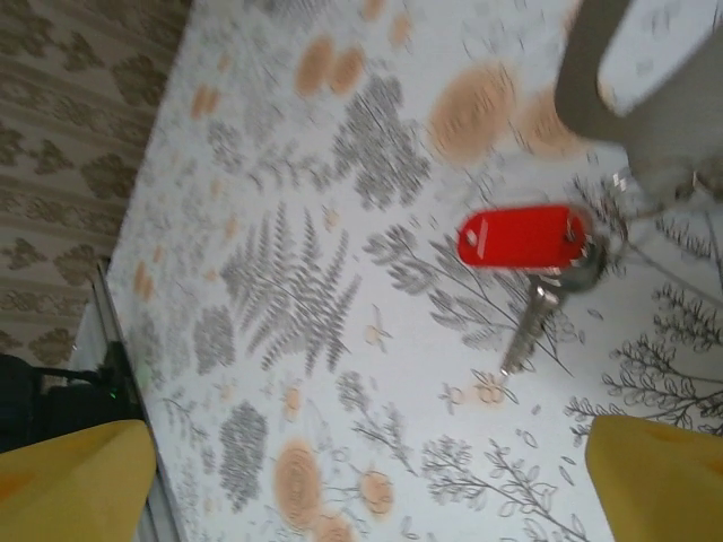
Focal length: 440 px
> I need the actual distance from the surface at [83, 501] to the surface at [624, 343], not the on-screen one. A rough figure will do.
13 centimetres or so.
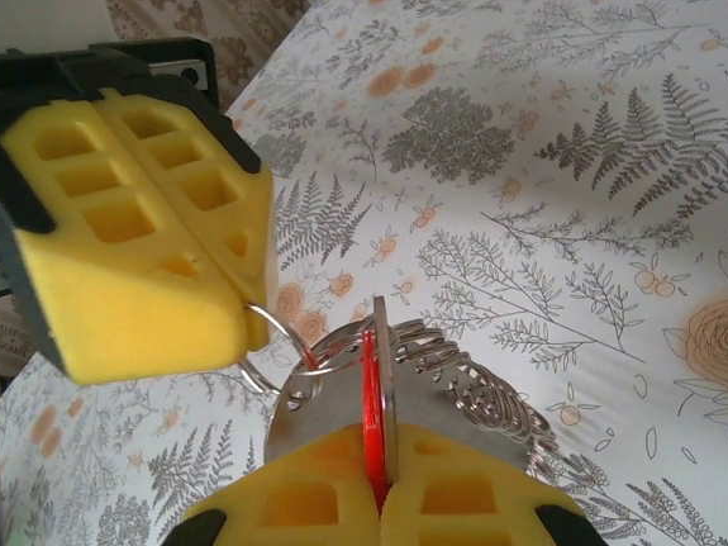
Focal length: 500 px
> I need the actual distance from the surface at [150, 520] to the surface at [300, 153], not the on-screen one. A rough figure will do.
34 centimetres or so.
